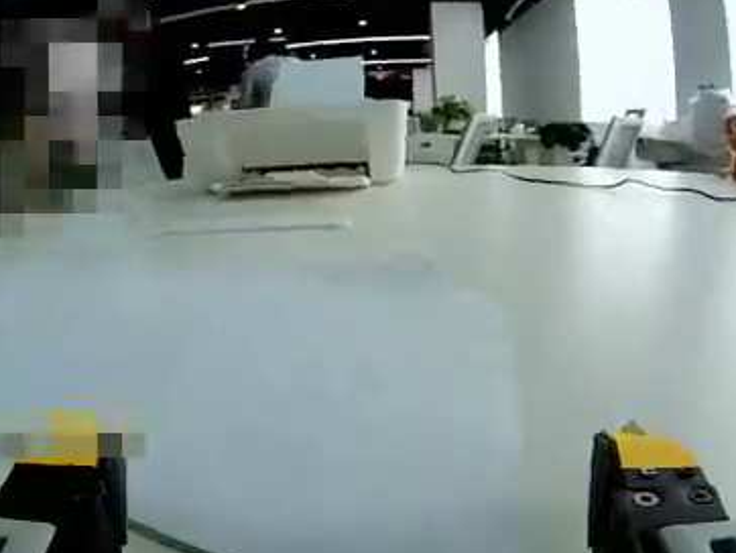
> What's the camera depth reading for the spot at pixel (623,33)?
260.6cm
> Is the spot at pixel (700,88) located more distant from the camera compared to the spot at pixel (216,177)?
Yes
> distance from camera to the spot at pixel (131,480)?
12.3cm
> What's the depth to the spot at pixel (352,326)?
23.8cm
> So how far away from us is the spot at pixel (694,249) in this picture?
32.8cm
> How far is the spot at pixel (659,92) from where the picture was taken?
230.3cm
